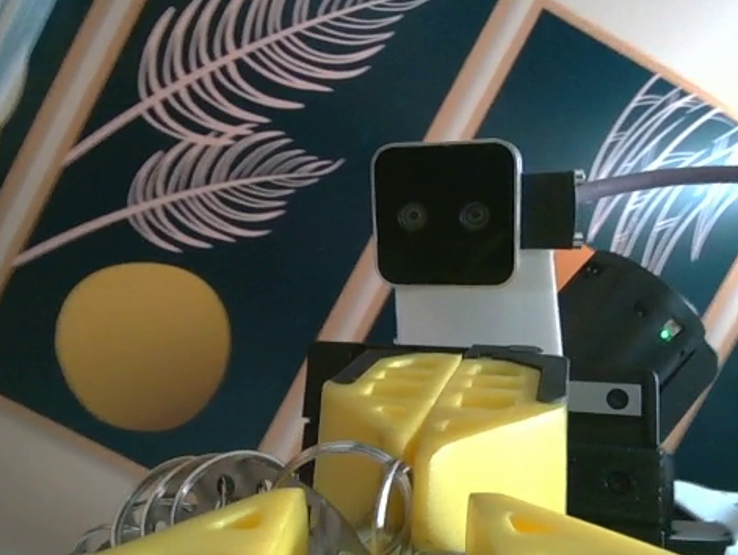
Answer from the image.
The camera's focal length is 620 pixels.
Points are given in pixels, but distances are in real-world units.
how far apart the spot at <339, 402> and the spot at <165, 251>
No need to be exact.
As the crow flies, the spot at <339, 402> to the spot at <165, 251> is 0.55m.

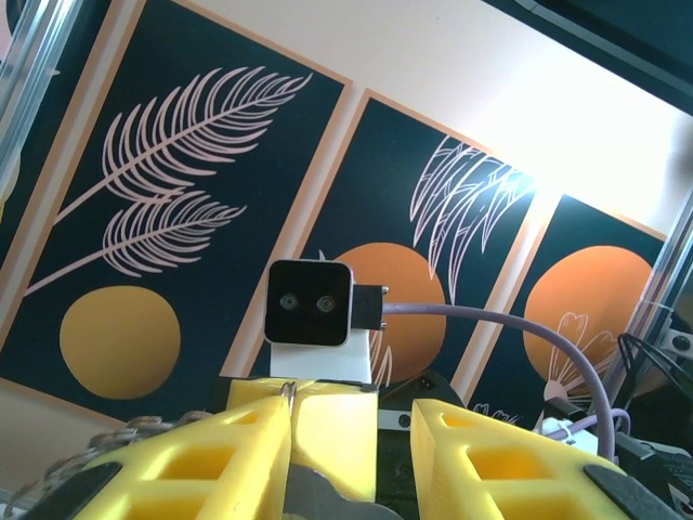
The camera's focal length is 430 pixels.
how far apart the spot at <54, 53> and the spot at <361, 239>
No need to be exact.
As the crow flies, the spot at <54, 53> to the spot at <361, 239> is 0.51m.

